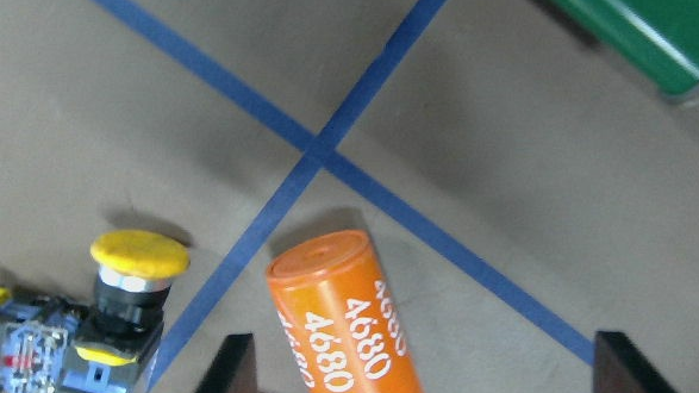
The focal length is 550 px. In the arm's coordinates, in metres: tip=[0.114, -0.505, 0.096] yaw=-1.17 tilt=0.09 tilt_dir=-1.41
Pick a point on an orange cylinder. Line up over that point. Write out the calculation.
Orange cylinder: at (345, 331)
Going straight down, the gripper lands at: (391, 238)
Offset right in the image ~ -0.023 m
Offset up in the image ~ -0.023 m
Image right, in the arm's axes = (cos(yaw), sin(yaw)) = (cos(-1.17), sin(-1.17)) = (0.390, -0.921)
Image up, in the arm's axes = (-sin(yaw), cos(yaw)) = (0.921, 0.390)
Move = offset right * image right + offset up * image up = -0.023 * (0.390, -0.921) + (-0.023) * (0.921, 0.390) = (-0.030, 0.012) m
Target = tip + move = (0.114, -0.505) + (-0.030, 0.012) = (0.084, -0.493) m
Length of the move = sqrt((-0.030)**2 + 0.012**2) = 0.032 m
Already lined up (within 0.02 m)? 0.032 >= 0.02, so no
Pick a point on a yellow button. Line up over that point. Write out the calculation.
Yellow button: at (131, 269)
Going straight down, the gripper lands at: (391, 238)
Offset right in the image ~ -0.104 m
Offset up in the image ~ 0.003 m
Image right, in the arm's axes = (cos(yaw), sin(yaw)) = (cos(-1.17), sin(-1.17)) = (0.390, -0.921)
Image up, in the arm's axes = (-sin(yaw), cos(yaw)) = (0.921, 0.390)
Move = offset right * image right + offset up * image up = -0.104 * (0.390, -0.921) + 0.003 * (0.921, 0.390) = (-0.038, 0.097) m
Target = tip + move = (0.114, -0.505) + (-0.038, 0.097) = (0.076, -0.408) m
Length of the move = sqrt((-0.038)**2 + 0.097**2) = 0.104 m
Already lined up (within 0.02 m)? 0.104 >= 0.02, so no
